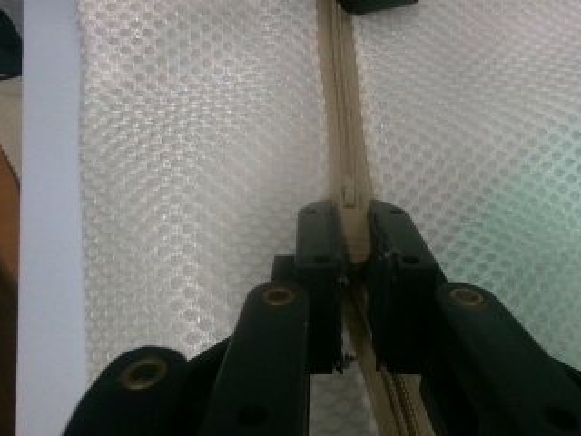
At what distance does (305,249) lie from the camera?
79mm

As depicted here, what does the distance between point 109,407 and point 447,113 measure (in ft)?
0.41

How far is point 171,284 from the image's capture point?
0.12 m

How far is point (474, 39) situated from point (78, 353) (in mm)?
165

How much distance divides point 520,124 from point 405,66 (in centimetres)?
4.3

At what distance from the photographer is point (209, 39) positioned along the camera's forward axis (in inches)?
5.13

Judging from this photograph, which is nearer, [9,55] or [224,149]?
[224,149]

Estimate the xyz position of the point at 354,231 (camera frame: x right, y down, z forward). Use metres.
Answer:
(0.016, 0.003, 0.095)

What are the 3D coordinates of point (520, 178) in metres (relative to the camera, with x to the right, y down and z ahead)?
(0.075, -0.013, 0.125)

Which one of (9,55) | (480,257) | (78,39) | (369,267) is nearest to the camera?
(369,267)

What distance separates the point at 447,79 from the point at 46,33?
137 millimetres

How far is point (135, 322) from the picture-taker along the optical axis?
113mm

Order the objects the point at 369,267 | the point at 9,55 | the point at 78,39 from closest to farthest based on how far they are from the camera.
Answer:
1. the point at 369,267
2. the point at 78,39
3. the point at 9,55

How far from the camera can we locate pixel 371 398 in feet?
0.28

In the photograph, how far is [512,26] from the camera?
0.14 m

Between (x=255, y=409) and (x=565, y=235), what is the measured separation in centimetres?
11.9

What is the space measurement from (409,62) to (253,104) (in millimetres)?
57

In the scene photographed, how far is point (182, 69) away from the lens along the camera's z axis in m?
0.13

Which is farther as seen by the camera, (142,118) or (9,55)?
(9,55)

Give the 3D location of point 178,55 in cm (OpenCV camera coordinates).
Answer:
(-3.6, -5.3, 12.9)

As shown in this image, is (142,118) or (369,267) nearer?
(369,267)

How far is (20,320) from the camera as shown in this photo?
0.12m

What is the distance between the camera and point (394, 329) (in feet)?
0.24
